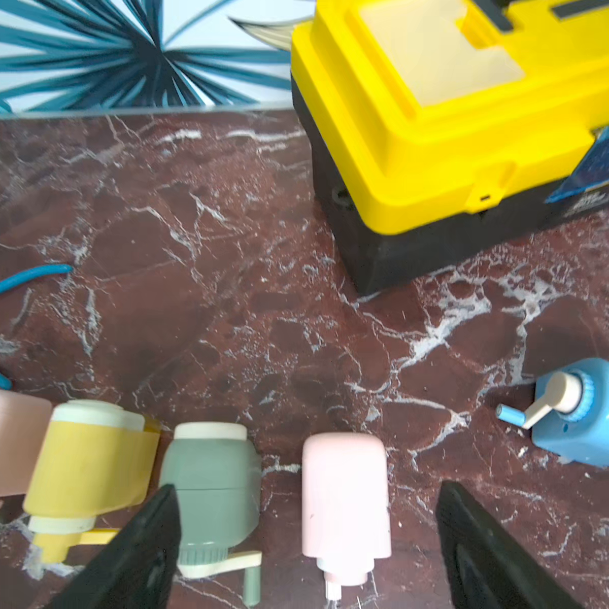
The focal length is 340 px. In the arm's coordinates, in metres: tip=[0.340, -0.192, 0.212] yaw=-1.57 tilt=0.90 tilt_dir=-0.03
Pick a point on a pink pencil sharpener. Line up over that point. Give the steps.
Pink pencil sharpener: at (345, 460)
Spot straight below the gripper: (302, 482)
Gap right in the picture ≈ 0.027 m
Gap up in the picture ≈ 0.012 m
Picture right, in the arm's axes = (cos(yaw), sin(yaw)) = (cos(-1.57), sin(-1.57)) = (0.001, -1.000)
Picture up, in the arm's axes = (-sin(yaw), cos(yaw)) = (1.000, 0.001)
Move = gap right * picture right + gap up * picture up = 0.027 * (0.001, -1.000) + 0.012 * (1.000, 0.001) = (0.012, -0.027) m
New position = tip + move = (0.340, -0.192) + (0.012, -0.027) = (0.352, -0.219) m
Length of the move = sqrt(0.012^2 + (-0.027)^2) = 0.030 m
Lined up before the move (within 0.02 m)? 0.030 >= 0.02, so no
